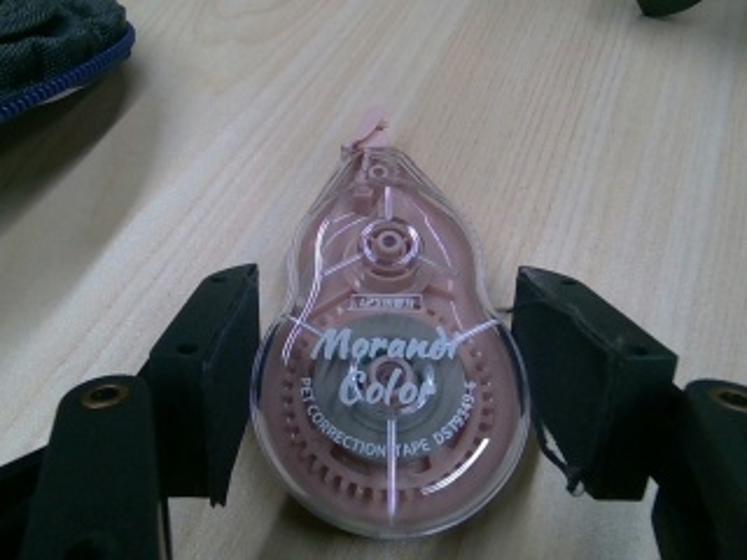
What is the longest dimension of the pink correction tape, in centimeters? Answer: Approximately 6.0 cm.
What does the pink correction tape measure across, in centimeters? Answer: Around 4.1 cm across.
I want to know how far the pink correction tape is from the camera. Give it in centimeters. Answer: The camera is 7.6 cm from the pink correction tape.
